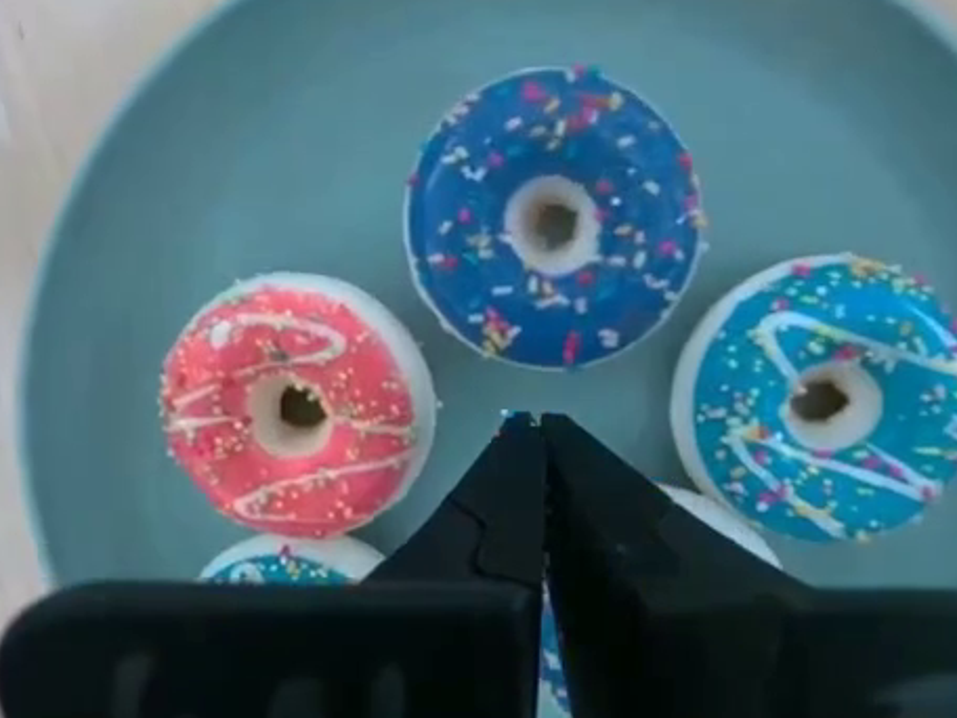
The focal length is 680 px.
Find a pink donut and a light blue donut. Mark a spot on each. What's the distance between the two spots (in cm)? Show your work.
Pink donut: at (299, 404), depth: about 12.0 cm
Light blue donut: at (836, 322), depth: about 10.3 cm
Gap across the image: about 8.7 cm
Depth gap = 12.0 - 10.3 = 1.7 cm
Straight-line distance = sqrt(gap across the image^2 + depth gap^2) = sqrt(8.7^2 + 1.7^2) = 8.9 cm
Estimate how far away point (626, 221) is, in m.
0.102
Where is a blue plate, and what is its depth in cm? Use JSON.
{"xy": [859, 139], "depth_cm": 11.1}
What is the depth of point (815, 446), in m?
0.111
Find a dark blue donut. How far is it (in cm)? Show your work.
Position in the image: (555, 122)
Edge pixels: (470, 343), (635, 95)
Apparent size = sqrt((635 - 470)^2 + (343 - 95)^2) = 298 px
Actual size: about 4.4 cm
Depth = focal length * actual size / apparent size = 680 * 4.4 / 298 = 10.0 cm
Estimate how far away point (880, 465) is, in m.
0.107
